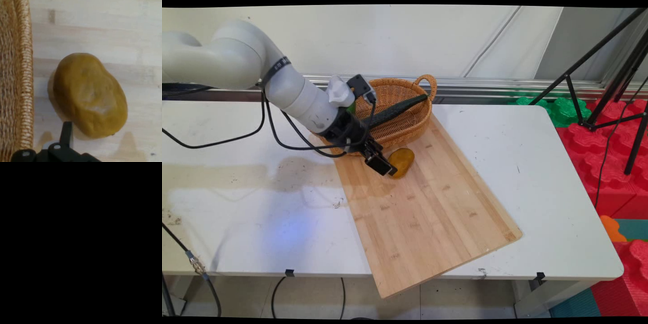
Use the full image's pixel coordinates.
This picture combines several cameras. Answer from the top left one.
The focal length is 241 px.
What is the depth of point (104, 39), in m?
0.303
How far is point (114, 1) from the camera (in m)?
0.324
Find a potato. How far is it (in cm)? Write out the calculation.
Position in the image: (90, 94)
Opposite edges: (58, 64), (117, 131)
Apparent size = √((117 − 58)² + (131 − 64)²) = 89 px
Real size ≈ 9.0 cm
Distance from the camera = focal length × real size ÷ apparent size = 241 × 9.0 ÷ 89 = 24.4 cm
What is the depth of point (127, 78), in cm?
28.7
